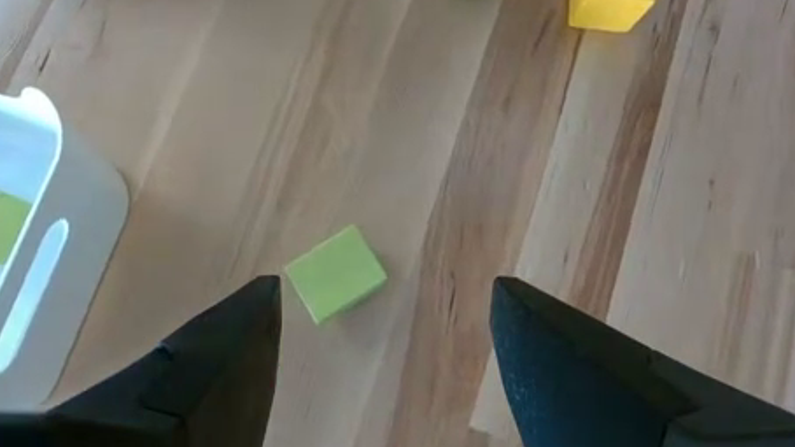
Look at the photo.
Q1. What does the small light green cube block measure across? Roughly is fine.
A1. Around 4 cm, I'd say.

